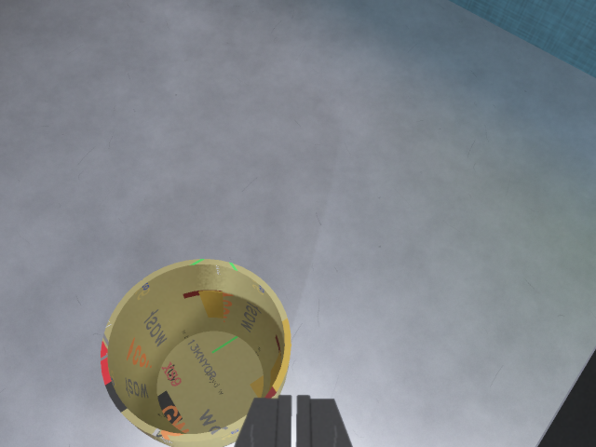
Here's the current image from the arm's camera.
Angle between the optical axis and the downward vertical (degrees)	32
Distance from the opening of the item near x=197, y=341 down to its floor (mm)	100
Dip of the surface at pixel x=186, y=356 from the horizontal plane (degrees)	0
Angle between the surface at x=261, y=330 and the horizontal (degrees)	77
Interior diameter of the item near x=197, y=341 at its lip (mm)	123
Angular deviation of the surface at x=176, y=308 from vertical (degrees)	10
